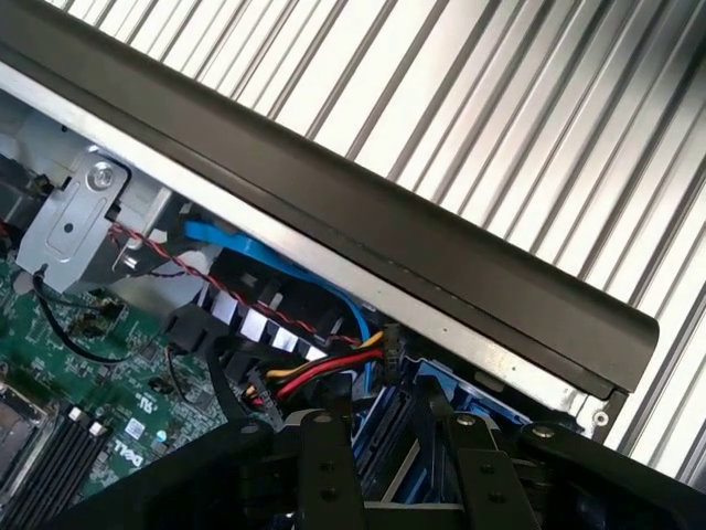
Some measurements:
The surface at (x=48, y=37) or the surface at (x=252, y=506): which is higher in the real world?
surface at (x=252, y=506)
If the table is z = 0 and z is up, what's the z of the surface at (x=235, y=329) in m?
0.100
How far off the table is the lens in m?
0.344
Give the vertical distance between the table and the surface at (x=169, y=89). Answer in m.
0.174
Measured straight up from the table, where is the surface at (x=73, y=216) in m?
0.108
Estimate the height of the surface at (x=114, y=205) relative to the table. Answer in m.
0.104
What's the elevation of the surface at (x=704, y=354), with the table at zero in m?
0.000
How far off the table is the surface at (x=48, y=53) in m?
0.176
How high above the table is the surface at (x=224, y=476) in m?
0.255
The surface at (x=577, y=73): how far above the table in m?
0.000
